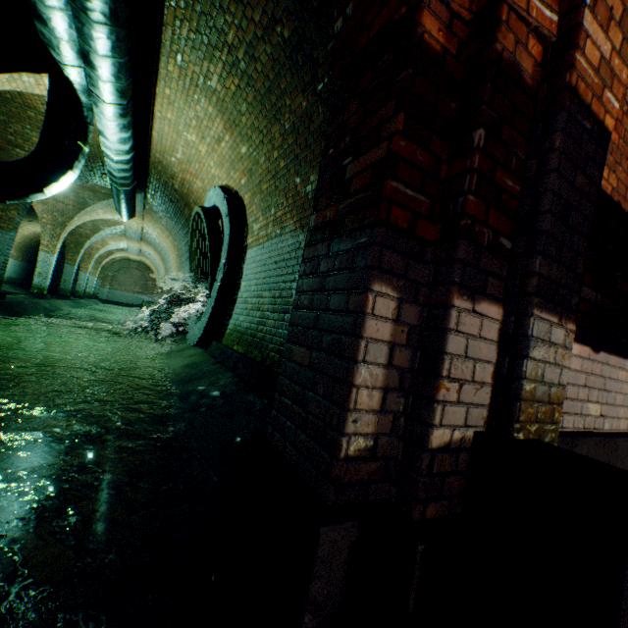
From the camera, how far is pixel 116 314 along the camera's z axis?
1967 cm

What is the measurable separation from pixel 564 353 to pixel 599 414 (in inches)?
45.7

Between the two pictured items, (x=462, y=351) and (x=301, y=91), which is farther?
(x=301, y=91)

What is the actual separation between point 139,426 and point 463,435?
2.57 meters

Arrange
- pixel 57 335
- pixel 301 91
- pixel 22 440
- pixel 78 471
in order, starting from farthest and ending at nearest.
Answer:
pixel 57 335 → pixel 301 91 → pixel 22 440 → pixel 78 471

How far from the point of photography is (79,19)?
10.7 feet

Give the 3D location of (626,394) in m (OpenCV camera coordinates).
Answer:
(2.43, 0.63, 2.44)

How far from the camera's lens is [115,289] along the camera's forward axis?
3061 centimetres

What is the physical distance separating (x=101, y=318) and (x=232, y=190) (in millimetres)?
12142

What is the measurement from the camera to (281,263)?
12.8 ft

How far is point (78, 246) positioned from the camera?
16.8m

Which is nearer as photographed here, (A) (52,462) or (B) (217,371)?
(A) (52,462)

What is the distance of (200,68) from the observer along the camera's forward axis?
457 cm

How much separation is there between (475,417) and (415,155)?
1135 millimetres

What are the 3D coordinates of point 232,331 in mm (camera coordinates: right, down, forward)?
(-1370, 287, 5250)

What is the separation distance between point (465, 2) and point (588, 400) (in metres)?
2.39

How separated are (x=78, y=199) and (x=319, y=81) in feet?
42.0

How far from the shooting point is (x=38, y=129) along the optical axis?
7359 millimetres

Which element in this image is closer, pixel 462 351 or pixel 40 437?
pixel 462 351

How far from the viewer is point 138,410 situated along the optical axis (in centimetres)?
306

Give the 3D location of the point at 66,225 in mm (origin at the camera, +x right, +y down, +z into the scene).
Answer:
(-9845, -3529, 12477)

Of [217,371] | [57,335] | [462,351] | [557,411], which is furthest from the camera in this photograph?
[57,335]

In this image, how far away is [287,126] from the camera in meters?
3.90
